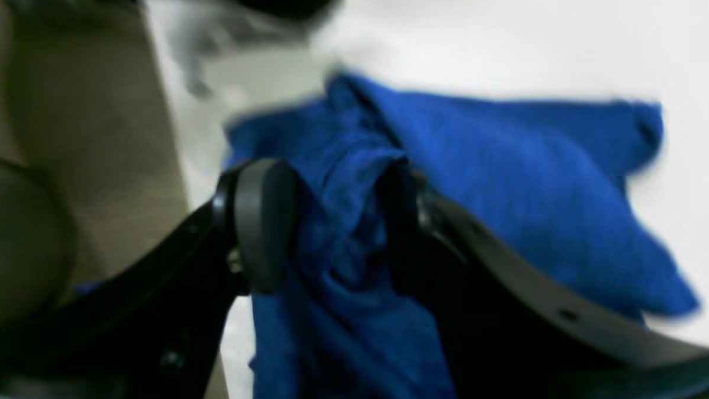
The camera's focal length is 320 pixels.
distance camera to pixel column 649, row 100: 13.8 centimeters
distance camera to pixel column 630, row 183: 14.3 centimeters
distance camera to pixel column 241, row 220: 8.1 centimeters
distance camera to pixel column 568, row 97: 13.9 centimeters
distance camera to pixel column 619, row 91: 14.0 centimeters
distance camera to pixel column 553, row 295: 5.7 centimeters
